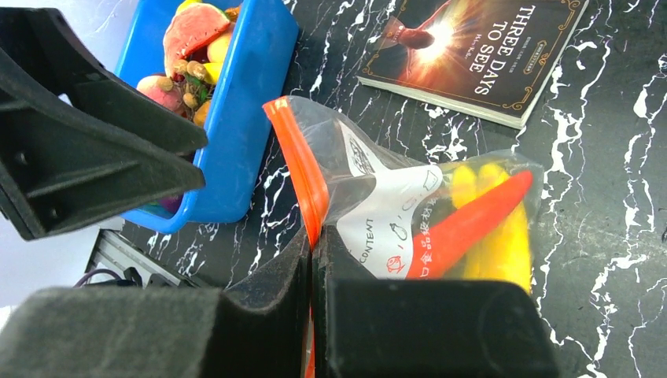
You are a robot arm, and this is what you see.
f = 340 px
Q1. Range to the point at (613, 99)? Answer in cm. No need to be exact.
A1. approximately 31 cm

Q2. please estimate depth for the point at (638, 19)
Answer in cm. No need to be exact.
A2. approximately 31 cm

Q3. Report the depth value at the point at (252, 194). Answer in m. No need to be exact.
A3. approximately 0.51 m

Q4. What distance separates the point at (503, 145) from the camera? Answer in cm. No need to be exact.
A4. approximately 35 cm

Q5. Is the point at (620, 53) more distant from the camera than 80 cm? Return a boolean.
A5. false

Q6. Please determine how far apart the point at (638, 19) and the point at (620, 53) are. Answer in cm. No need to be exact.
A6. approximately 3 cm

